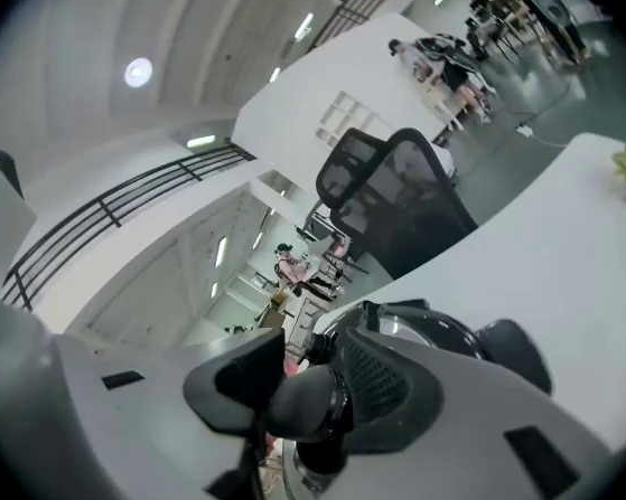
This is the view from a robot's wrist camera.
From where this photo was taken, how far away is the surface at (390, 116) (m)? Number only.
2.31
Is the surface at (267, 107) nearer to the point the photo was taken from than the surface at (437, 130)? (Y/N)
N
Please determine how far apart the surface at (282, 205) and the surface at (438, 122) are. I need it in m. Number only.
3.17
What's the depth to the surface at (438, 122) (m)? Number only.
2.07
